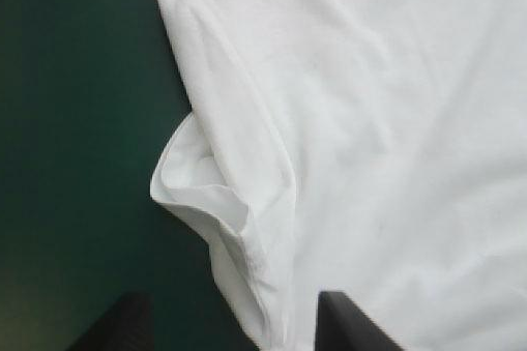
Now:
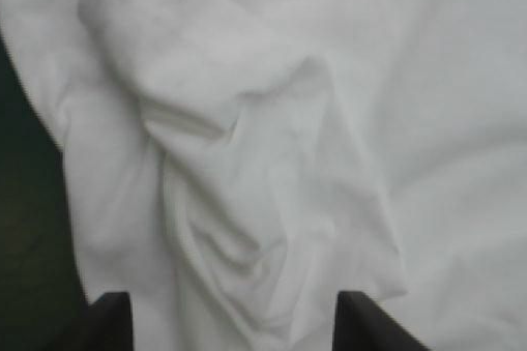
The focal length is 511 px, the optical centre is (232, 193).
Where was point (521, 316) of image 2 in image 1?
out of view
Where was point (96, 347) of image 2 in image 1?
on the gripper
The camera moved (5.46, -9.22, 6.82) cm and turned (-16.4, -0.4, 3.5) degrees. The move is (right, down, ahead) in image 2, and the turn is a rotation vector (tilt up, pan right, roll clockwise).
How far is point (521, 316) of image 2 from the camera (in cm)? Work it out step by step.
In image 1: out of view, so can't triangulate
Depth ≈ 22.2 cm
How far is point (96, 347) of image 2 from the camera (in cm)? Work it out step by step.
In image 1: it moves with the camera, so can't triangulate
Depth ≈ 9.2 cm
